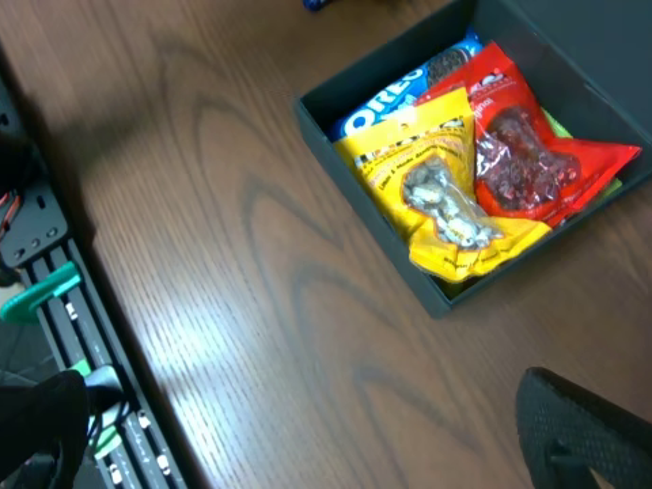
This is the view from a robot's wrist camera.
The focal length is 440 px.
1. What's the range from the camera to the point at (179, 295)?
39.8 cm
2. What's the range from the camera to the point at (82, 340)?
37.9 cm
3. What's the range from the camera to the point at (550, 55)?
34.1 cm
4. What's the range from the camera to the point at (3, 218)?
39.6 cm
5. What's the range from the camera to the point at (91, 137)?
44.9 cm
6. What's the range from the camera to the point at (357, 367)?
36.9 cm
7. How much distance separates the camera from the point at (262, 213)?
41.0 cm
